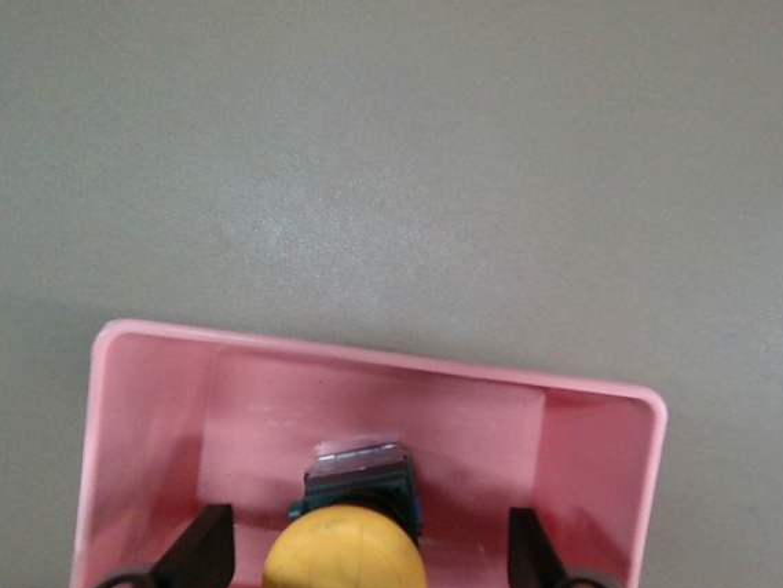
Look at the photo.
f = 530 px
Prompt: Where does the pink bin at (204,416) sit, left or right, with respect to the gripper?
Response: Left

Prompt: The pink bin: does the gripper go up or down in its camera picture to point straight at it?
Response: Up

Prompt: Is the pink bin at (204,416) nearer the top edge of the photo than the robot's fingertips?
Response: Yes

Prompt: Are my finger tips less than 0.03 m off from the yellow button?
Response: No

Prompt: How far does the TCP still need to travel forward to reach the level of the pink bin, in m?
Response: 0.037 m

